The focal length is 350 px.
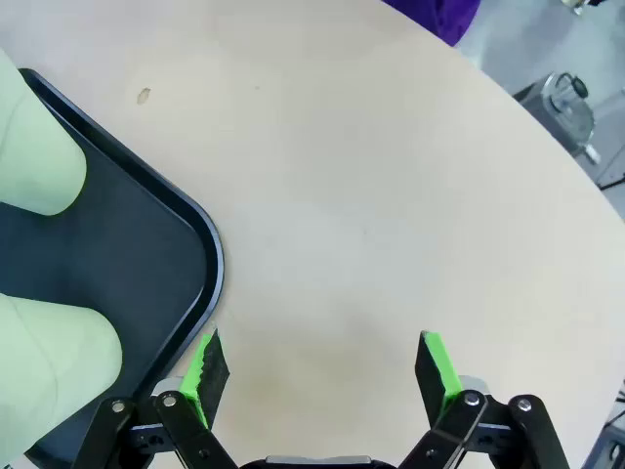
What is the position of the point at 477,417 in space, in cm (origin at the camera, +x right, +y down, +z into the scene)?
(4.5, 4.9, 8.5)

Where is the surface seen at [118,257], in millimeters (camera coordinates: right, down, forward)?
(-146, 9, 232)

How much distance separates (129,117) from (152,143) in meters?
0.04

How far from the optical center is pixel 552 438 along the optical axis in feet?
0.23

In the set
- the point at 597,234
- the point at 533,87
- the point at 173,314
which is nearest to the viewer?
the point at 173,314

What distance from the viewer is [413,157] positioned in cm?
28.1

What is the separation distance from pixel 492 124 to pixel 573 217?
0.427 feet

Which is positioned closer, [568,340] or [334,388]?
[334,388]

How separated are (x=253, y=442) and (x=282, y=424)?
26mm

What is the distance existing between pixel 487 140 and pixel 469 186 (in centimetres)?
5.6

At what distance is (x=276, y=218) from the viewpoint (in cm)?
25.7

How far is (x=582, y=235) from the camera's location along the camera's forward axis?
0.30m

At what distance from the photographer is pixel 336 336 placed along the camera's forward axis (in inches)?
9.83

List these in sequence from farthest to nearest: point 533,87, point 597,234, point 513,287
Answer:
point 533,87
point 597,234
point 513,287

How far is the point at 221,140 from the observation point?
261 mm

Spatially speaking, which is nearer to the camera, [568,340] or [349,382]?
[349,382]

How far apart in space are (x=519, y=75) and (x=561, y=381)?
1687mm

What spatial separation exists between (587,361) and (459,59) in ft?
1.11

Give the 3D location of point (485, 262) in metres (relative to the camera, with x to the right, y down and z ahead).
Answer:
(0.142, 0.015, 0.275)

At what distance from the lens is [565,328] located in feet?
0.91

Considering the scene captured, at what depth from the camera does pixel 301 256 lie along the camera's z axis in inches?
10.06

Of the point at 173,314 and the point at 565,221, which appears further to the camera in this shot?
the point at 565,221

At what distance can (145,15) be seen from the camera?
0.27 metres
